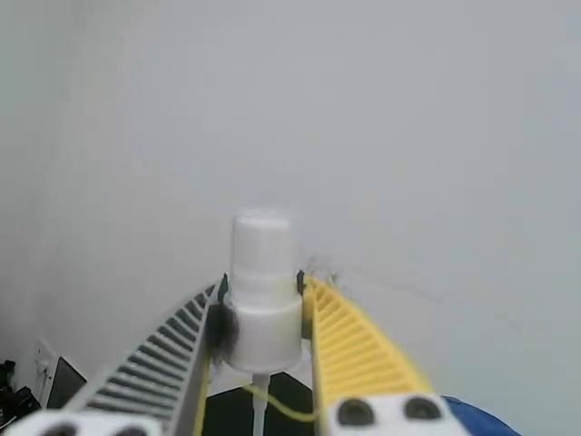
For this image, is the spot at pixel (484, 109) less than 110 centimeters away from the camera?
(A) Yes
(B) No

A

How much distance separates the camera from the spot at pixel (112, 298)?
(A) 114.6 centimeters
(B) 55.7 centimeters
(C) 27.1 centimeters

A

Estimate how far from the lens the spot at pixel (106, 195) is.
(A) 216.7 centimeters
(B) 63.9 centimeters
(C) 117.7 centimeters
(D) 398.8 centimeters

C

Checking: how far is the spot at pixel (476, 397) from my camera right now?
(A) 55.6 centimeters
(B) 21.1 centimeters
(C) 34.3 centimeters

A

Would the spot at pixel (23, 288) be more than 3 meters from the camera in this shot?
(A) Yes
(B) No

B

